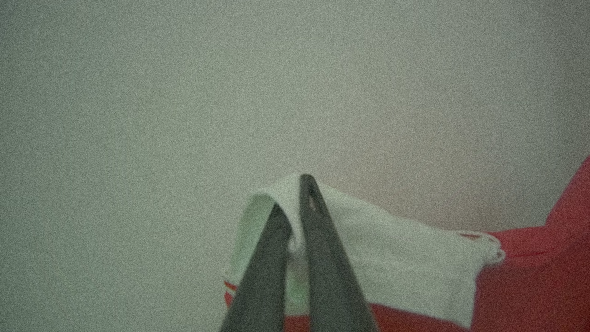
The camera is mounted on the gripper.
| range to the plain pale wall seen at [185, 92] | 24 centimeters |
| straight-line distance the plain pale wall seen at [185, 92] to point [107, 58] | 10 centimeters |
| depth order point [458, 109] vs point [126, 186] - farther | point [458, 109] |
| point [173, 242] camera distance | 24 centimeters |
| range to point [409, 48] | 29 centimeters |
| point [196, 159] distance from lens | 24 centimeters |
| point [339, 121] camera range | 28 centimeters |
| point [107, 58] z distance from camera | 24 centimeters |
